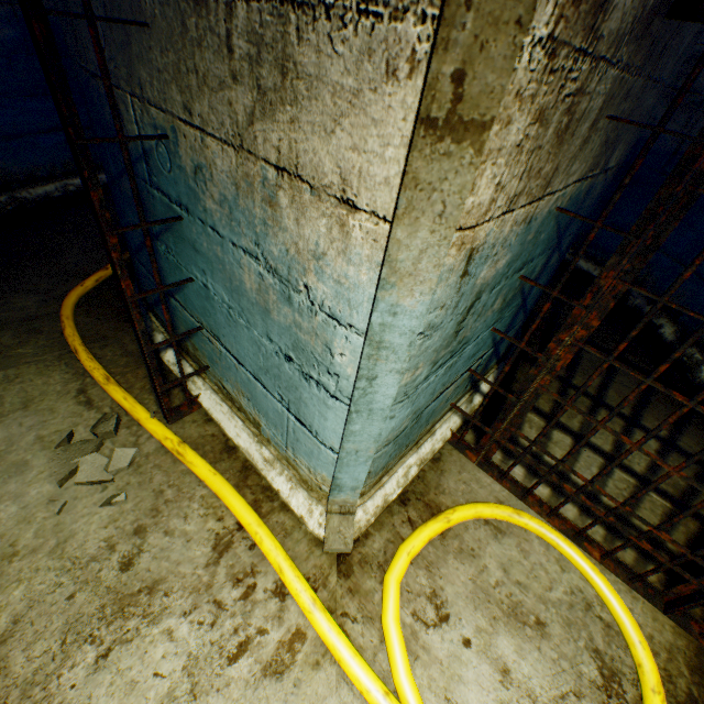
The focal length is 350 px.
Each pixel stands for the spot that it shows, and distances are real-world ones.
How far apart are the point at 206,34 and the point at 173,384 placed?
1.58 metres

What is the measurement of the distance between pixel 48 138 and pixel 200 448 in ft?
13.3

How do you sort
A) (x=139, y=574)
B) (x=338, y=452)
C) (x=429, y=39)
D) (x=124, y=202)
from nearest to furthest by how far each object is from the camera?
(x=429, y=39)
(x=338, y=452)
(x=139, y=574)
(x=124, y=202)

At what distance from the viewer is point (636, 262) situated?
50.8 inches

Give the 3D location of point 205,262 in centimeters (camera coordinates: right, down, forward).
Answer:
(-64, -39, 153)

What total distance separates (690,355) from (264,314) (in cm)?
412

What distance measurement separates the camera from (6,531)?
1611 mm

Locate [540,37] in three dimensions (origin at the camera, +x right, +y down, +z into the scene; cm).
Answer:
(33, -55, 61)

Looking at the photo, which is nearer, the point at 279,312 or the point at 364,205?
the point at 364,205

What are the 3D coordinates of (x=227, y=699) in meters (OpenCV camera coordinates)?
(-0.47, 1.31, 1.33)

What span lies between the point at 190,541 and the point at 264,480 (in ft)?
1.45

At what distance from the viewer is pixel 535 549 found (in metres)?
1.91

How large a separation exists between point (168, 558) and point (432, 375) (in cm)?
147

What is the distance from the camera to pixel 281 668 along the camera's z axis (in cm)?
142

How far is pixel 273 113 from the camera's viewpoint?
0.88 meters

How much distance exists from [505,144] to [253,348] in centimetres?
119

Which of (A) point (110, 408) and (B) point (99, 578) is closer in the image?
(B) point (99, 578)

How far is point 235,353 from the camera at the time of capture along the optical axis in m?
1.73

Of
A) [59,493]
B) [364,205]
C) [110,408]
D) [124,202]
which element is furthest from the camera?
[110,408]

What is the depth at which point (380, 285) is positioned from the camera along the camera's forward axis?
878 mm

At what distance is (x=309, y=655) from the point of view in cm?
146

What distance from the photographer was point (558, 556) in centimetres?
190

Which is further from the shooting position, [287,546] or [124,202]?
[124,202]
